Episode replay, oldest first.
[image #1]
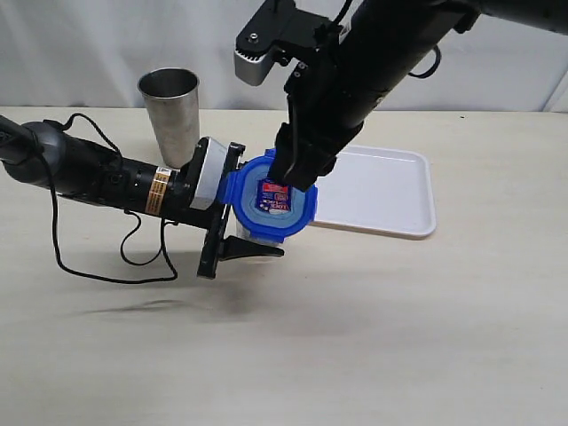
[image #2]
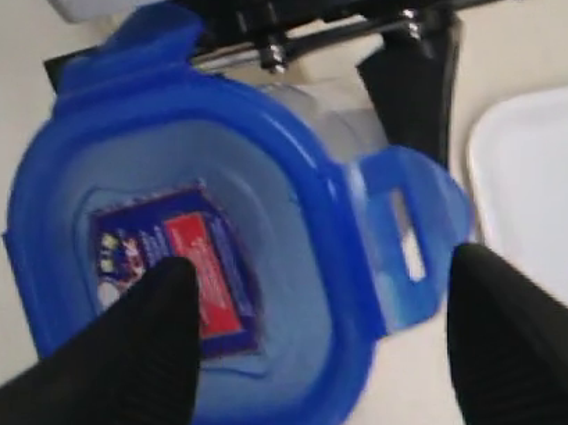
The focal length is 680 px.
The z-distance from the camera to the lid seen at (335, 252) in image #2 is 13.5cm.
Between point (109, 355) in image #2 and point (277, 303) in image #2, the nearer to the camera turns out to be point (109, 355) in image #2.
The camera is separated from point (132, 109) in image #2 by 14.6cm.
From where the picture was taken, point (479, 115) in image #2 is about 33.5cm away.
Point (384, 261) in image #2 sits 13.7cm from the camera.
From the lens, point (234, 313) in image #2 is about 14.7cm away.
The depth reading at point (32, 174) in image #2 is 15.6cm.
